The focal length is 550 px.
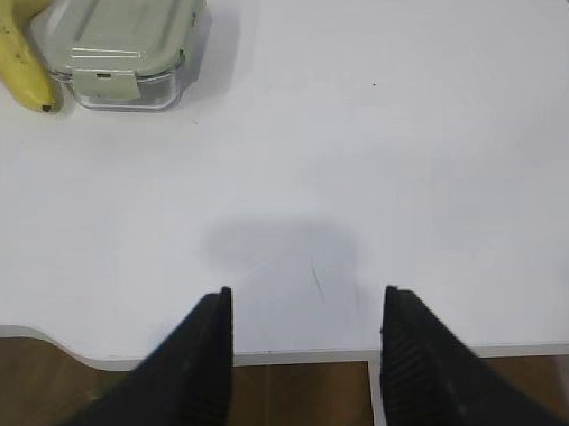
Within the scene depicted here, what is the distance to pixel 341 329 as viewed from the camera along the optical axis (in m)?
0.335

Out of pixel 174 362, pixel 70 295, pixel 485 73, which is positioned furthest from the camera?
pixel 485 73

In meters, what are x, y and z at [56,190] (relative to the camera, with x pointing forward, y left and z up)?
(0.407, 0.164, 0.017)

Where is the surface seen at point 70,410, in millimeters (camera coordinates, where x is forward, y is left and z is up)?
(1101, 415, -385)

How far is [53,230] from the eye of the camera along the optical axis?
38.6 cm

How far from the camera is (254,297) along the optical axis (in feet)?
1.146

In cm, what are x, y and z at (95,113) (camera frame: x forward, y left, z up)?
(45.5, 15.2, 8.0)

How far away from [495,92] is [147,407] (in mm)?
449

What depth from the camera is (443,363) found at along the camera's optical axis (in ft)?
0.282

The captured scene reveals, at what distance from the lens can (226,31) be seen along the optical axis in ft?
1.698

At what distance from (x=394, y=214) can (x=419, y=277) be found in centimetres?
5.2

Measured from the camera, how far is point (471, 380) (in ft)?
0.267

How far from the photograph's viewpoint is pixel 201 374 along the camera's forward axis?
0.092 metres

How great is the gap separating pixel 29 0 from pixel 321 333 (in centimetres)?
41.5

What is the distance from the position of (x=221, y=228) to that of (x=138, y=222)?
0.058 m

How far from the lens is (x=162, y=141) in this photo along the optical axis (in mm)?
434

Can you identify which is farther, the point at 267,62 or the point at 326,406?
the point at 326,406

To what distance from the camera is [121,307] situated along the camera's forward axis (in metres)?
0.349

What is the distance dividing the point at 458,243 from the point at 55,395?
39.46 inches

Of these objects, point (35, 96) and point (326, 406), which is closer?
point (35, 96)

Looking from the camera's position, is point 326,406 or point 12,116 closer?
point 12,116

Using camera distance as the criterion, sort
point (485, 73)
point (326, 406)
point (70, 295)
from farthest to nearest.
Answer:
point (326, 406)
point (485, 73)
point (70, 295)

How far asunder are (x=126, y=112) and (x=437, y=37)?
28.6 cm
